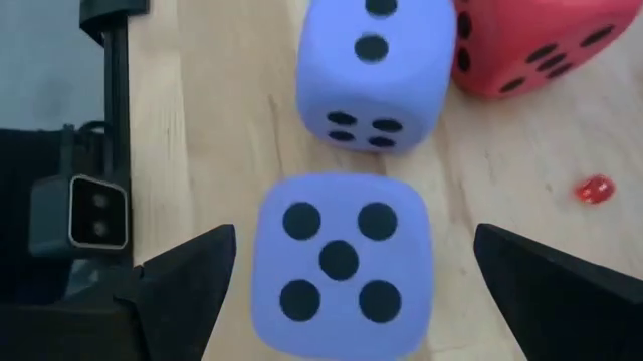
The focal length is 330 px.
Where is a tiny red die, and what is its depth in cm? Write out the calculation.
Position in the image: (594, 189)
Endpoints: (576, 199), (612, 181)
Apparent size = √((612 - 576)² + (199 - 181)²) = 40 px
Real size ≈ 2.3 cm
Distance = focal length · real size / apparent size = 330 · 2.3 / 40 = 19.0 cm
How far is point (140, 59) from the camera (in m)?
0.257
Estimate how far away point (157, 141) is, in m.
0.237
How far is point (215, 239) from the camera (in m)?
0.093
